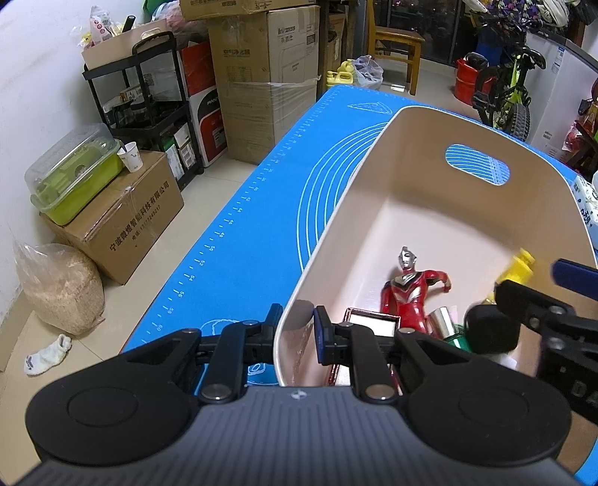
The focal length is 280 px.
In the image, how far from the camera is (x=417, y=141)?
10.32 inches

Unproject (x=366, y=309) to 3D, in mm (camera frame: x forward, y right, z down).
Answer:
(232, 57, 56)

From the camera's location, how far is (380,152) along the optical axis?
21.0cm

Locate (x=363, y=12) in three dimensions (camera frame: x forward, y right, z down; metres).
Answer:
(1.310, 0.406, -1.502)

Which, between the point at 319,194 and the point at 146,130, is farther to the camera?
the point at 146,130

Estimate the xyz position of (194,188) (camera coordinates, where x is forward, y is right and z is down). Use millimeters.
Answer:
(1005, -410, -216)

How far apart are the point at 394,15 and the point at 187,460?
3.276m

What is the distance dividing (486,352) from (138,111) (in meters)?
1.060

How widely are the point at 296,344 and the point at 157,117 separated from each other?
950 millimetres

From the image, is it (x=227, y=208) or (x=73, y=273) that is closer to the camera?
(x=227, y=208)

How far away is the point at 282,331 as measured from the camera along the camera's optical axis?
0.332 ft

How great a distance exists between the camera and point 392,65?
1.963m

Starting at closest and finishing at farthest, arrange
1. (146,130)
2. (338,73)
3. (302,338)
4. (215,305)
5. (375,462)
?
1. (375,462)
2. (302,338)
3. (215,305)
4. (146,130)
5. (338,73)

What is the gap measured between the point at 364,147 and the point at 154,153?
705 mm

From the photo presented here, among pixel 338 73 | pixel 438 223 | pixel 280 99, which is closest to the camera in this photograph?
pixel 438 223

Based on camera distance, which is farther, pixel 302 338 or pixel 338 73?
pixel 338 73

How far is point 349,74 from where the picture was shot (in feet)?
4.103

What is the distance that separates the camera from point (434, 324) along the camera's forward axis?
0.613 feet

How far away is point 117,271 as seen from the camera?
70.2cm

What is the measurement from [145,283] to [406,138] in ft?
2.600

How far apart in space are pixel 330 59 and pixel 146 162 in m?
1.088

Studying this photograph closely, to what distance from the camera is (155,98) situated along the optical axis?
857 mm

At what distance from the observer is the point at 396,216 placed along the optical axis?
0.299 meters
